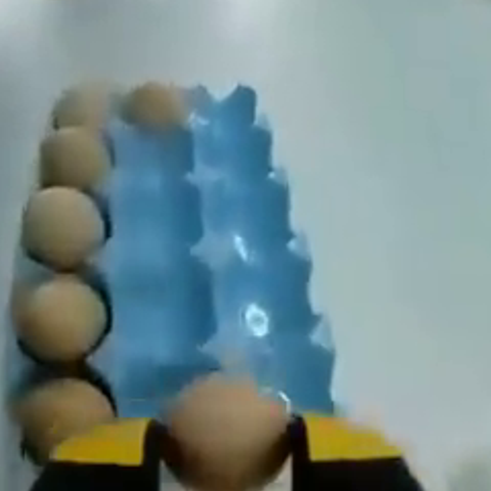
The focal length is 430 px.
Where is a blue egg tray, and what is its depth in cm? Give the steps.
Pixel: (201, 271)
Edges: (96, 254), (305, 249)
Apparent size = √((305 − 96)² + (254 − 249)²) = 209 px
True size ≈ 10.0 cm
Distance from the camera = focal length × true size / apparent size = 430 × 10.0 / 209 = 20.6 cm
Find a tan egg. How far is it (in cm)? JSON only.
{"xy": [60, 316], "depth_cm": 16.4}
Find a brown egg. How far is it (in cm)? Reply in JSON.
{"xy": [228, 449], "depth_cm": 9.9}
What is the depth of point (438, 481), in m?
0.143
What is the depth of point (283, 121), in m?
0.318
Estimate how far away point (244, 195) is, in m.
0.240
